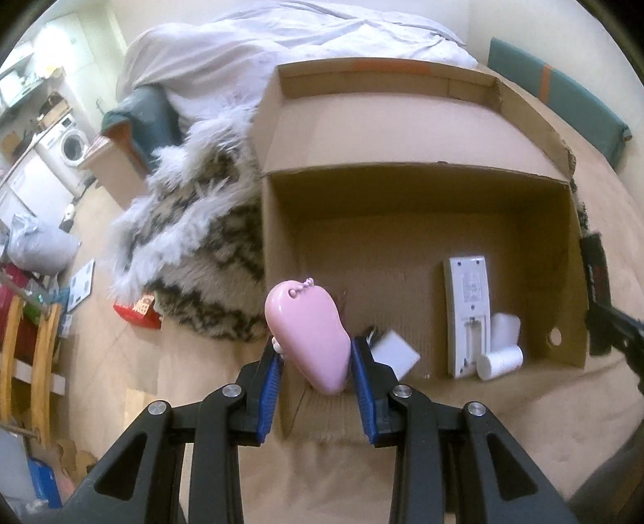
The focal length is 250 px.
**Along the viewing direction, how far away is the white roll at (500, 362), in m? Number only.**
0.18

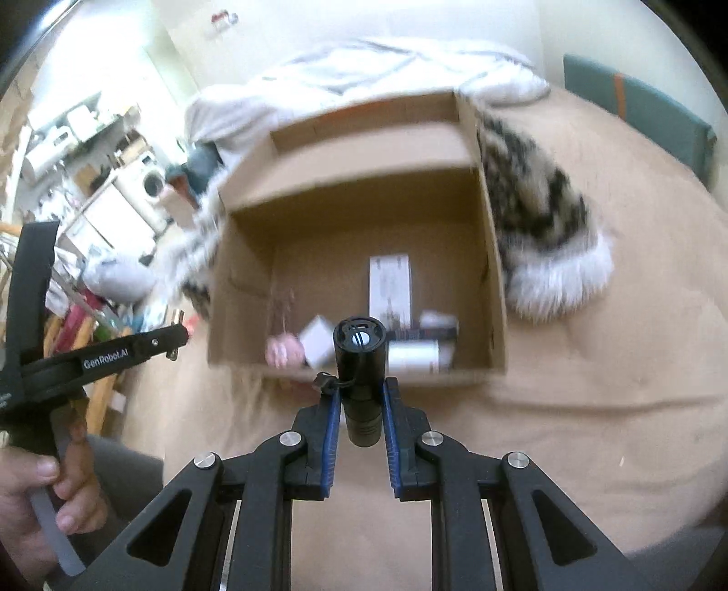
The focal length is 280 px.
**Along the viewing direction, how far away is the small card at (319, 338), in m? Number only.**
0.30

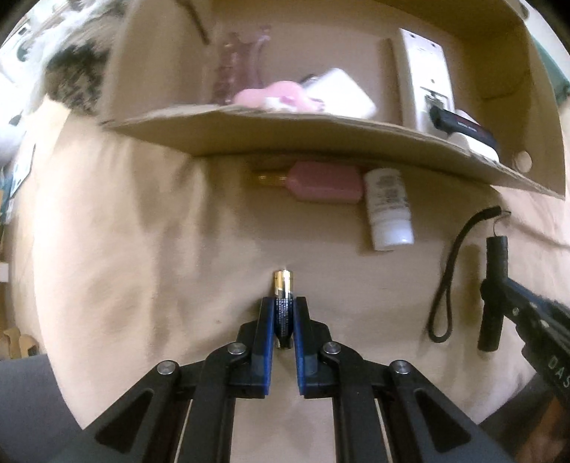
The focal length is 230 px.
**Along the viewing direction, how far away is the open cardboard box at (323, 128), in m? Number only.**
0.06

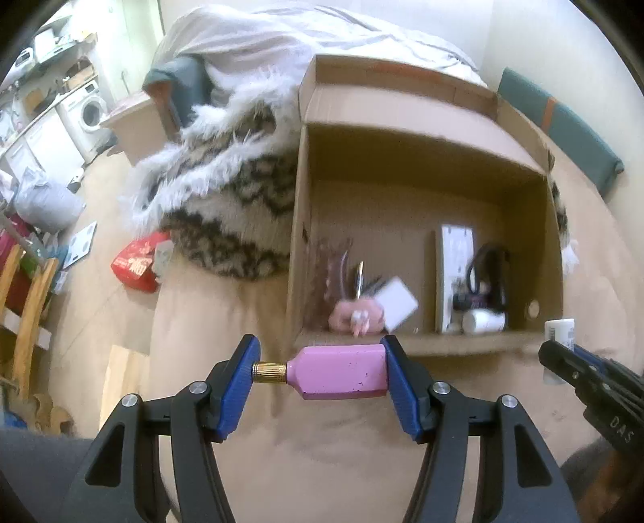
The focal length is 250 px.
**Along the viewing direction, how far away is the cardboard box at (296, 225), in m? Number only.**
0.17

